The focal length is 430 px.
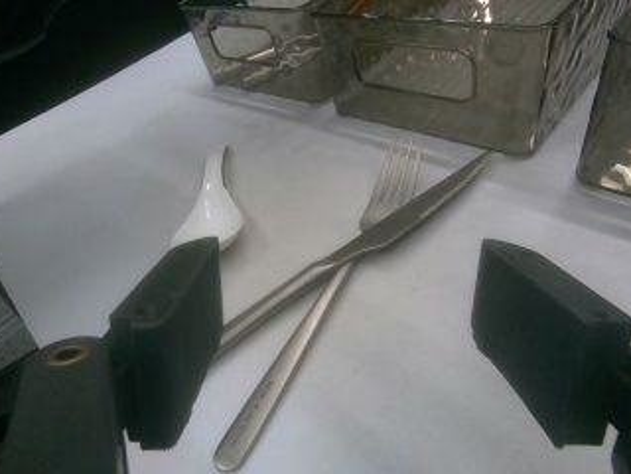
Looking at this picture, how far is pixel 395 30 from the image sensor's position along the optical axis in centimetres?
24.6

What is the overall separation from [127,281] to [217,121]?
0.572 feet

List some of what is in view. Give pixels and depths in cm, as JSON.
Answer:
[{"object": "fork", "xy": [316, 305], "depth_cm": 20.7}]

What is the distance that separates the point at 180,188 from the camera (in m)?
0.31

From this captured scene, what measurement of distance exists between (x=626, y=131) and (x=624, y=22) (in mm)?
45

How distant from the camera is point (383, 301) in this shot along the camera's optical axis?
20.6cm

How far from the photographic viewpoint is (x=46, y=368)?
62 millimetres

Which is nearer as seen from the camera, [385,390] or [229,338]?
[385,390]

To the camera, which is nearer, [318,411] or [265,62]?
[318,411]

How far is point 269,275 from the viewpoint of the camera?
234mm

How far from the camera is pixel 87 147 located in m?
0.40

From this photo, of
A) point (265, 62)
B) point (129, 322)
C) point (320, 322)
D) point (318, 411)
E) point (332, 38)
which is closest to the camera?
point (129, 322)

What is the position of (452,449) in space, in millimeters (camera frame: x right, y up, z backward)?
(49, -77, -155)

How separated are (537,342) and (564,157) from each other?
0.679ft

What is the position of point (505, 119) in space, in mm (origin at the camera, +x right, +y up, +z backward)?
(105, 65, -239)

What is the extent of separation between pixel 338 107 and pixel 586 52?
0.16 metres

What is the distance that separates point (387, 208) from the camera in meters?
0.25

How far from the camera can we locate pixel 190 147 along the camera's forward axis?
0.35 m
